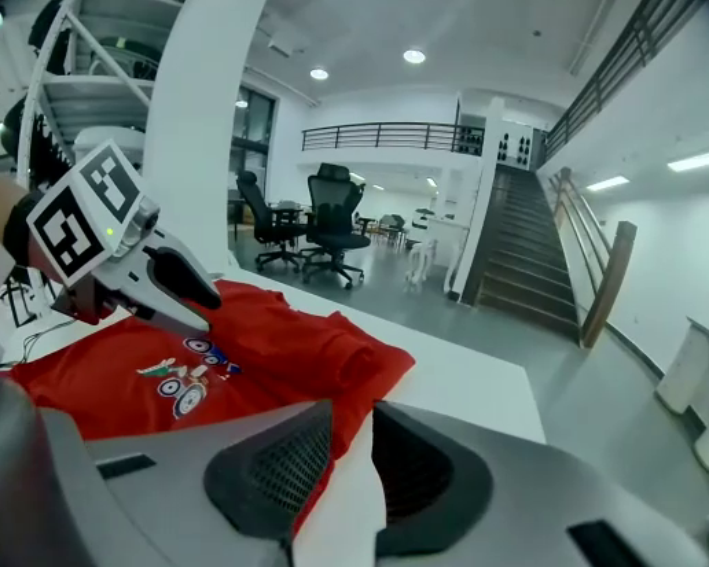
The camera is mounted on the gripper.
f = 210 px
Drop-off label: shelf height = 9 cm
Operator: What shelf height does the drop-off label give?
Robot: The label gives a shelf height of 9 cm.
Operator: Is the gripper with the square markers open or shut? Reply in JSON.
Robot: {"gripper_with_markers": "open"}
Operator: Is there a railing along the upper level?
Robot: Yes, a dark railing runs along the upper level.
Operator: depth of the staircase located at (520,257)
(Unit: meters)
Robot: 2.23 meters
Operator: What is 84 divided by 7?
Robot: It's 12.
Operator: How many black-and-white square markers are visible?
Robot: There are two black-and-white square markers.
